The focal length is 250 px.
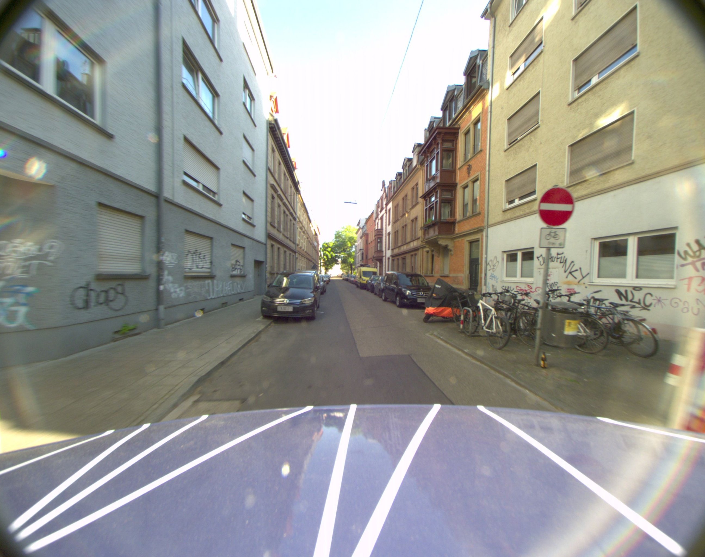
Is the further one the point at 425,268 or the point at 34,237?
the point at 425,268

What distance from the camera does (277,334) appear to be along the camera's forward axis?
23.0ft

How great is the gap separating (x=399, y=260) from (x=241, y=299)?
69.7 feet

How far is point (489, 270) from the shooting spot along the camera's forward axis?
12.1 m

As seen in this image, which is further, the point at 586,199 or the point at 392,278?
the point at 392,278

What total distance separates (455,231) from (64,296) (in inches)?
643

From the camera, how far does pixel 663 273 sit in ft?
19.3

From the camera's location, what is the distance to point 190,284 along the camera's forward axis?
7672 millimetres

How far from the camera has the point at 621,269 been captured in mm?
6752

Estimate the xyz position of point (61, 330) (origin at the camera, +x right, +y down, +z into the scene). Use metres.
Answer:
(-4.79, 0.81, 4.06)

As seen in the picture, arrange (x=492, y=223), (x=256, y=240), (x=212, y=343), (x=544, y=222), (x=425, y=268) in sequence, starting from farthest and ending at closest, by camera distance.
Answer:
(x=425, y=268) > (x=256, y=240) > (x=492, y=223) > (x=212, y=343) > (x=544, y=222)

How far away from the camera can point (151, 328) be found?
20.1 ft

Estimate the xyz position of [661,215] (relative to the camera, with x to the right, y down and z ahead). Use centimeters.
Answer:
(713, -152, 574)

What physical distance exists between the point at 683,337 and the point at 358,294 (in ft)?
54.8

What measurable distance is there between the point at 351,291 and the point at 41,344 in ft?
65.2

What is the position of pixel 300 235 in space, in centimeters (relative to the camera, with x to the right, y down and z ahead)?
(-702, -609, 3283)

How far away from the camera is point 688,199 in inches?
209

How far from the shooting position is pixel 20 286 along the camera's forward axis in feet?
12.1

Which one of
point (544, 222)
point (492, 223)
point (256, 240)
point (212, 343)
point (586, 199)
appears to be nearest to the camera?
point (544, 222)

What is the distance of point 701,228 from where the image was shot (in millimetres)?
5108

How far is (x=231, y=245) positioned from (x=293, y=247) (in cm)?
1625

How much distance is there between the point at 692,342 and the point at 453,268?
35.6ft

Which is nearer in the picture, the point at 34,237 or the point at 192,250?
the point at 34,237
